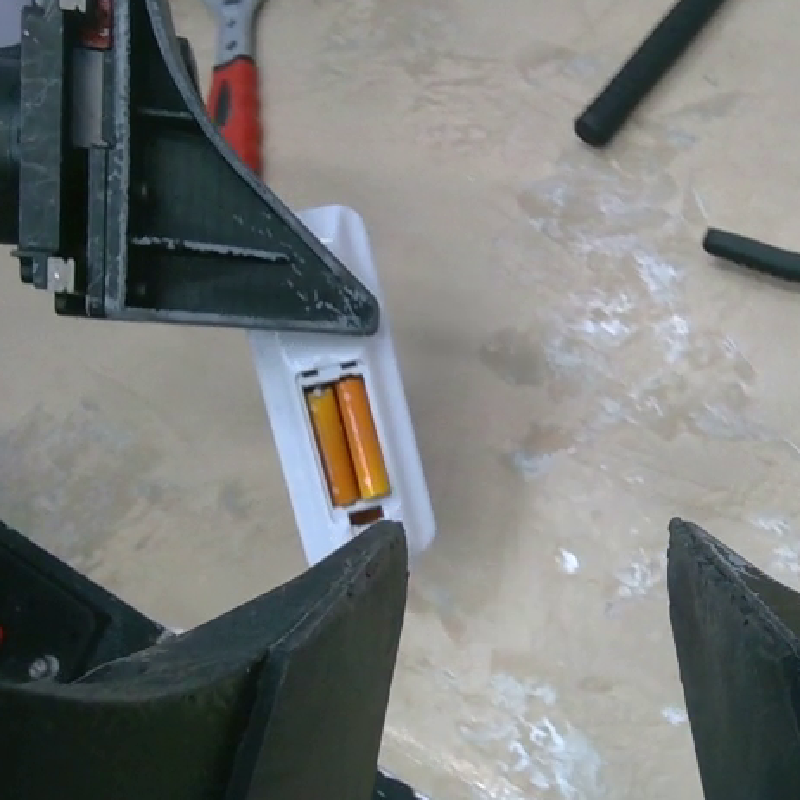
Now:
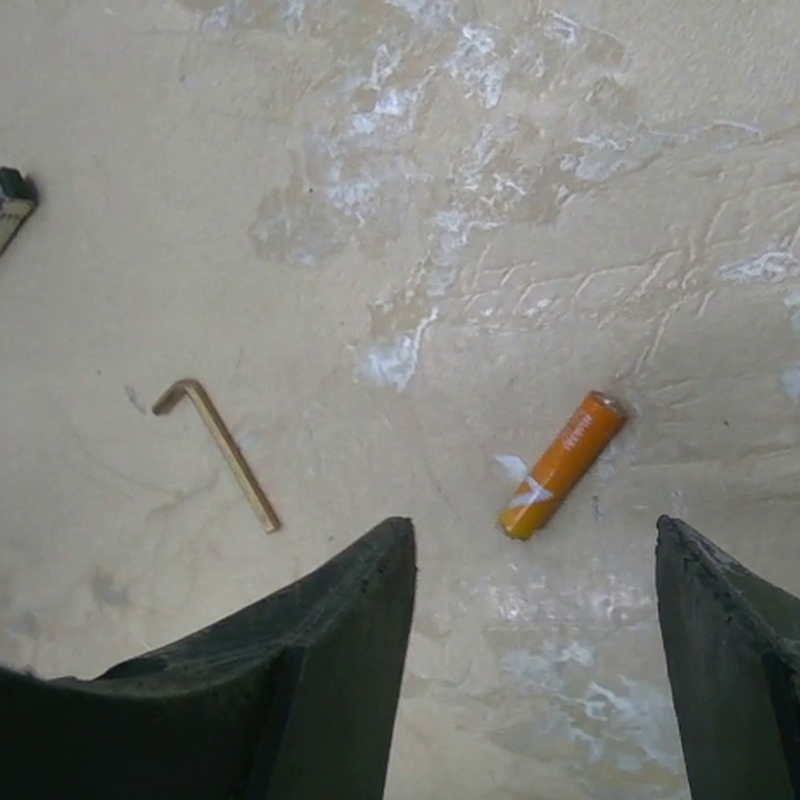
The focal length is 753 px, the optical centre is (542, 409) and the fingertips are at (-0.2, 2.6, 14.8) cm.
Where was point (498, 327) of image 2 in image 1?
[605, 478]
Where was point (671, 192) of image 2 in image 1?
[742, 460]
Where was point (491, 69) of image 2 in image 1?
[678, 343]
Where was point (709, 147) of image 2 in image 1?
[774, 449]
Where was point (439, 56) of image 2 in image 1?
[653, 319]
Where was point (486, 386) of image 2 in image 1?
[578, 506]
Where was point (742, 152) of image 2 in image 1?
[790, 461]
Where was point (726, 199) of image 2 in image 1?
[769, 480]
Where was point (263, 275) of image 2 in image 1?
[477, 371]
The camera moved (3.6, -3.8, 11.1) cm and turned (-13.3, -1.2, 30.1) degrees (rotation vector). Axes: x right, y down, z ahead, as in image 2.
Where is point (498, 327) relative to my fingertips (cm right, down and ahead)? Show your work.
Match in image 1: (605, 478)
Lens distortion: small
Corrected for the turn = (605, 478) rotated by (13.3, 1.2, -30.1) degrees = (602, 264)
Disparity in x = 602 - 498 = 104 px
Pixels from centre = 602 - 542 = 60 px
Depth = (focal length × move right - pixels from centre × move ahead) / disparity = (753 × 3.6 - 60 × 11.1) / 104 = (2710.8 - 666) / 104 = 2044.8 / 104 = 19.7 cm
Right of the camera = (x - centre x) × depth / focal length = (498 - 542) × 19.7 / 753 = -1.2 cm
Down from the camera = (y - centre y) × depth / focal length = (327 - 409) × 19.7 / 753 = -2.1 cm
Offset = (right, down, depth) - fingertips = (-1.2, -2.1, 19.7) - (-0.2, 2.6, 14.8) = (-1.0, -4.7, 4.9) cm
If I closed now, would that point be between the fingertips? no
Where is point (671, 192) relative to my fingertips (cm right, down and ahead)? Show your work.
Match in image 1: (742, 460)
Lens distortion: small
Corrected for the turn = (742, 460) rotated by (13.3, 1.2, -30.1) degrees = (717, 176)
Disparity in x = 717 - 671 = 46 px
Pixels from centre = 717 - 542 = 175 px
Depth = (focal length × move right - pixels from centre × move ahead) / disparity = (753 × 3.6 - 175 × 11.1) / 46 = (2710.8 - 1942.5) / 46 = 768.3 / 46 = 16.7 cm
Right of the camera = (x - centre x) × depth / focal length = (671 - 542) × 16.7 / 753 = 2.9 cm
Down from the camera = (y - centre y) × depth / focal length = (192 - 409) × 16.7 / 753 = -4.8 cm
Offset = (right, down, depth) - fingertips = (2.9, -4.8, 16.7) - (-0.2, 2.6, 14.8) = (3.1, -7.4, 1.9) cm
If I closed now, would that point be between the fingertips? no
